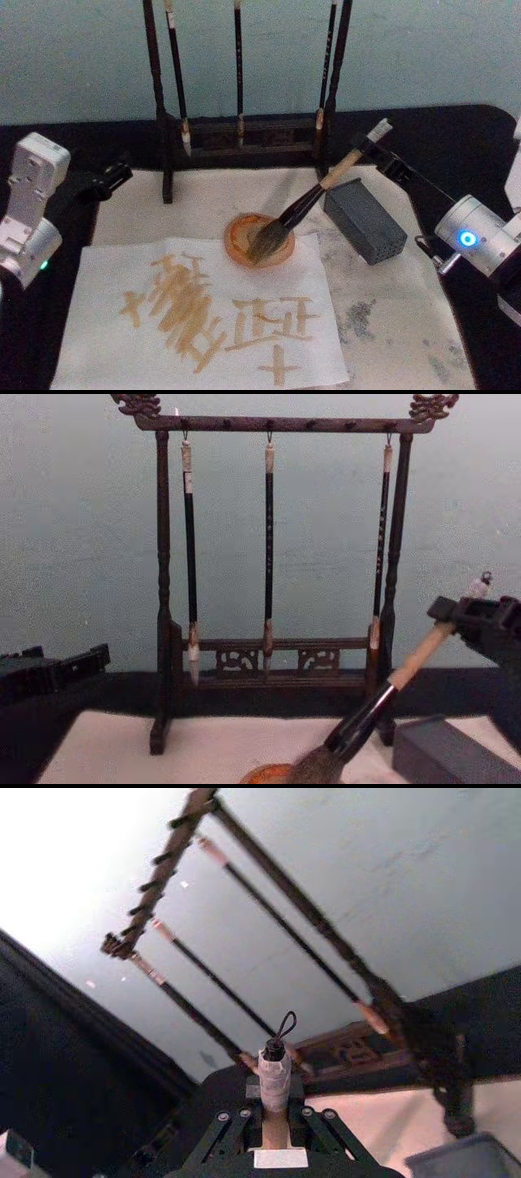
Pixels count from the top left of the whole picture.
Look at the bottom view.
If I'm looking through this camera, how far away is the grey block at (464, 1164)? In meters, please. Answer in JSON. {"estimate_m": 0.201}
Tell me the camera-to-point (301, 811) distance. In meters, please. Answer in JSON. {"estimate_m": 0.359}
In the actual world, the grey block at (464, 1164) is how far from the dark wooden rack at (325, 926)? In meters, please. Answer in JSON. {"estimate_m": 0.184}
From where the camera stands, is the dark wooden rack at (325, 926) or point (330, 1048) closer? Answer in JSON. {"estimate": "dark wooden rack at (325, 926)"}
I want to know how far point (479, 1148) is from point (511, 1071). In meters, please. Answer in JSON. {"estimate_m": 0.112}
